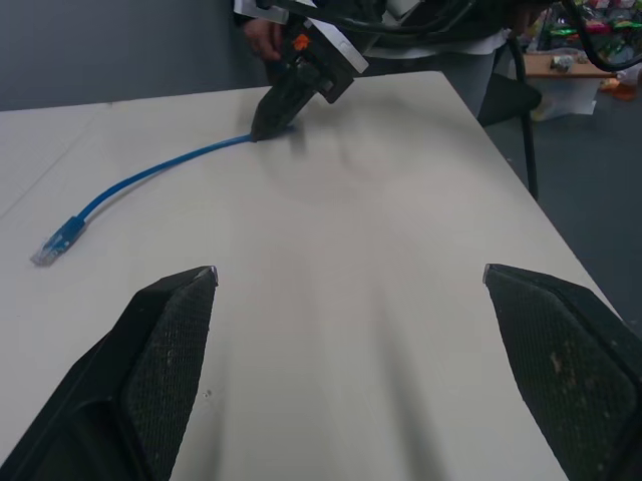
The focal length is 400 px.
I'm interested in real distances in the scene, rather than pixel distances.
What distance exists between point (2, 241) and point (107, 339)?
0.993 feet

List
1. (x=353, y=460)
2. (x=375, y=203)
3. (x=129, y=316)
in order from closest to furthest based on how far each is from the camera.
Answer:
(x=129, y=316)
(x=353, y=460)
(x=375, y=203)

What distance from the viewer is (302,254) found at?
0.249m

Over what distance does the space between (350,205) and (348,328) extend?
108 millimetres

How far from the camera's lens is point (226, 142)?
0.365 meters

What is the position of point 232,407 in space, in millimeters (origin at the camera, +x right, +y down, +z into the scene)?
(-40, 73, 175)

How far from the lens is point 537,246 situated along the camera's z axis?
0.240 meters

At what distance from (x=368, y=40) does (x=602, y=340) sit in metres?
0.288

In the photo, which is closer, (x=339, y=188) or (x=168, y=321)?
(x=168, y=321)

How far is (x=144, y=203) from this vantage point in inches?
12.17

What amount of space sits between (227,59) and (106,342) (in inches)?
37.47

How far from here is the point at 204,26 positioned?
0.849 meters

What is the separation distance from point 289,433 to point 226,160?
24.8cm

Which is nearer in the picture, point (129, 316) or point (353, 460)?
point (129, 316)

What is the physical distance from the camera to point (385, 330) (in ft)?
0.659

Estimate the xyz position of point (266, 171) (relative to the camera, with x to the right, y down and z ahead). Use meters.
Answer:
(-0.045, -0.059, 0.328)

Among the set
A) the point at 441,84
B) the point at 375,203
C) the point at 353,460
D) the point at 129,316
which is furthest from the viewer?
the point at 441,84

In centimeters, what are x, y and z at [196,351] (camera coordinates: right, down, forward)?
(-2.7, 2.4, 8.6)

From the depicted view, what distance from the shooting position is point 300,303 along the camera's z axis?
0.218 m

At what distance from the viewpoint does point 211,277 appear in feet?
0.323

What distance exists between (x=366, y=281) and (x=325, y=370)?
0.061 metres

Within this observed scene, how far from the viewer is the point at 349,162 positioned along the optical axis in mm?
328

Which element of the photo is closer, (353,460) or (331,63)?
(353,460)
